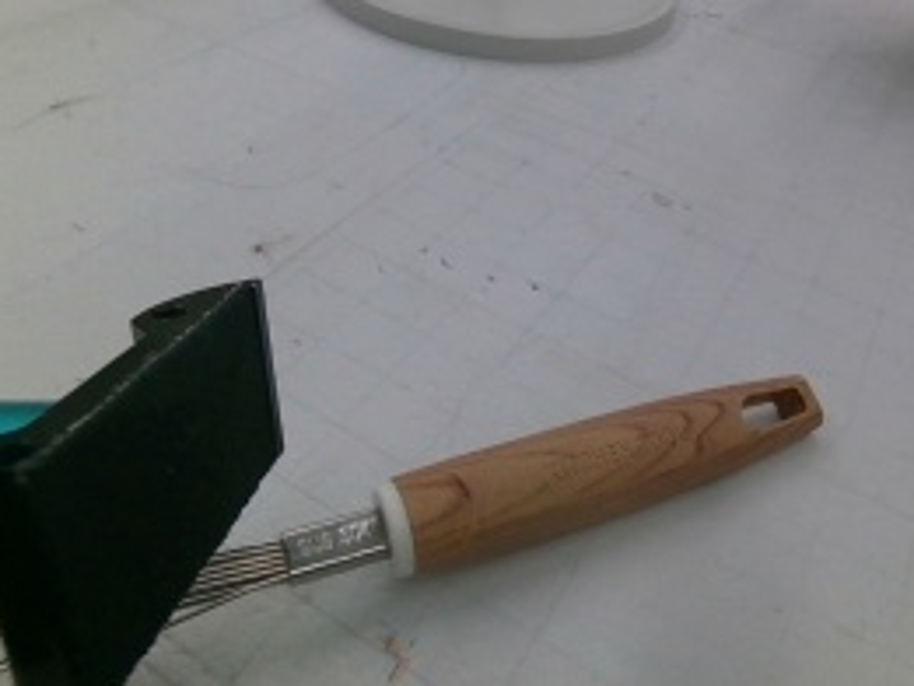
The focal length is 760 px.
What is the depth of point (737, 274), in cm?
26.4
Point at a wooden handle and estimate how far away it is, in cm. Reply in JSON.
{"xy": [541, 488], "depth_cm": 16.5}
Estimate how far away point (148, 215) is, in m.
0.24
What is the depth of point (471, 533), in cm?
15.7
